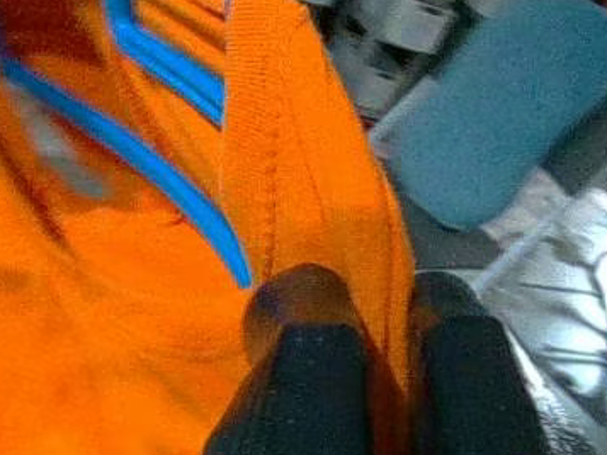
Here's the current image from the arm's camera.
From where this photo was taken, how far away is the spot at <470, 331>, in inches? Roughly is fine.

3 in

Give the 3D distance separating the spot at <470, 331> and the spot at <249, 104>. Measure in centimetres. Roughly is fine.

5 cm

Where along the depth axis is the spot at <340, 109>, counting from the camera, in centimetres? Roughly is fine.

9 cm

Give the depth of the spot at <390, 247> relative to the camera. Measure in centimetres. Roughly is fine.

8 cm

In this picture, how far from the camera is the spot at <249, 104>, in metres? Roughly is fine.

0.10 m

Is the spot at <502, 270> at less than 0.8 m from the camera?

nope

